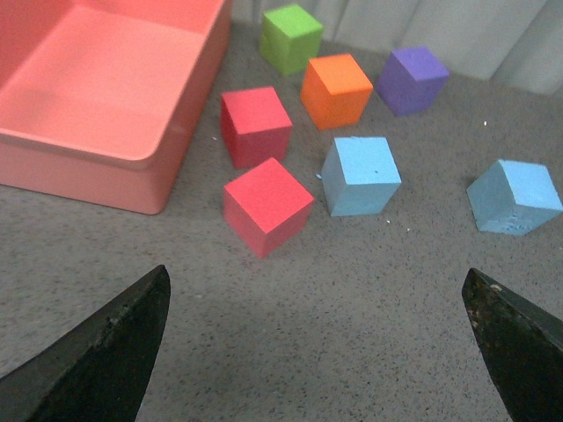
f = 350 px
With x increasing rightward, is the step dx from the image centre to the smooth blue block at (513, 198) positive?
A. yes
B. no

A

On a round trip from its current spot to the smooth blue block at (513, 198) and back, does the gripper's return leg head left in the camera view?
A. yes
B. no

A

